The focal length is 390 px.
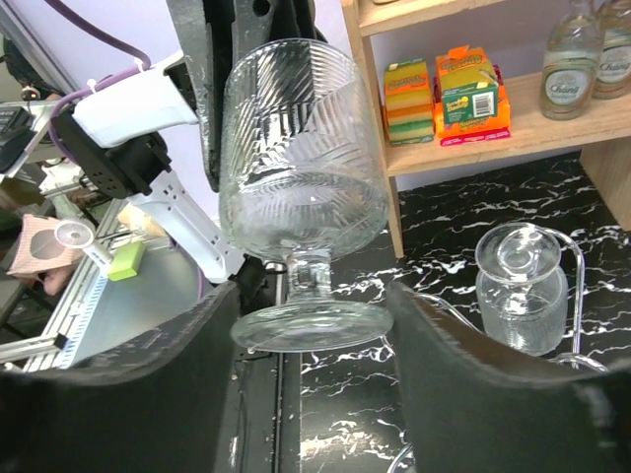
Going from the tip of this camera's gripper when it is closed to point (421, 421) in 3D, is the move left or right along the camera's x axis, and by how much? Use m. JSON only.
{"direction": "right", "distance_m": 0.027}

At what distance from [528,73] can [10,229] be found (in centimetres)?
340.6

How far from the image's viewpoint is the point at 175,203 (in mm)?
544

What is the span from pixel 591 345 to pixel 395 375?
0.923 feet

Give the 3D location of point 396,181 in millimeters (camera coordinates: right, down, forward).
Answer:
(172, -131, 861)

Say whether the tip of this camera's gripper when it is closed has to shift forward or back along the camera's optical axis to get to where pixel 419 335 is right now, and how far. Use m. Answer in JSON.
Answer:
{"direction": "back", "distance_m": 0.053}

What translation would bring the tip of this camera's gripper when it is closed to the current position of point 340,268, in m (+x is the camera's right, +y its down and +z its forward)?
(0.044, 0.036, 0.623)

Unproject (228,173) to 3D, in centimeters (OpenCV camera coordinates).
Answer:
(-3.4, -2.5, 14.3)

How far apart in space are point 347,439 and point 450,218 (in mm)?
462

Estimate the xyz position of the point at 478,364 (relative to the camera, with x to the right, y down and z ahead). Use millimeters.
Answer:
(29, 23, 70)

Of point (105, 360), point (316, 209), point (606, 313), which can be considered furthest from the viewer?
point (606, 313)

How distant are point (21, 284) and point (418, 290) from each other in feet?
7.372

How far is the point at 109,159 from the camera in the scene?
46.3cm

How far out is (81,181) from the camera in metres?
1.347

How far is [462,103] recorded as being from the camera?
53.0 centimetres

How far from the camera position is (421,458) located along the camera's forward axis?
3.75 inches

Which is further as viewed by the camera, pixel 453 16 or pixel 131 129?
pixel 453 16

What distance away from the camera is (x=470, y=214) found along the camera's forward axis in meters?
0.773

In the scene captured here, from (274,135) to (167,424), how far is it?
0.096 metres

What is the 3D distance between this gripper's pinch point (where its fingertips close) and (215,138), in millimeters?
80

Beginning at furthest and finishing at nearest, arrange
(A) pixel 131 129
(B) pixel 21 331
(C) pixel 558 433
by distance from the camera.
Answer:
(B) pixel 21 331 → (A) pixel 131 129 → (C) pixel 558 433

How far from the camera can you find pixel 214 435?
103 millimetres

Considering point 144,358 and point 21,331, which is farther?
point 21,331

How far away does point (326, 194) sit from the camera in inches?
5.22

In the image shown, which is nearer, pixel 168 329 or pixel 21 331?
pixel 168 329

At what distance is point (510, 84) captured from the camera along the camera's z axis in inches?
25.98

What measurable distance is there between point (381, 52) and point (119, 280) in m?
0.782
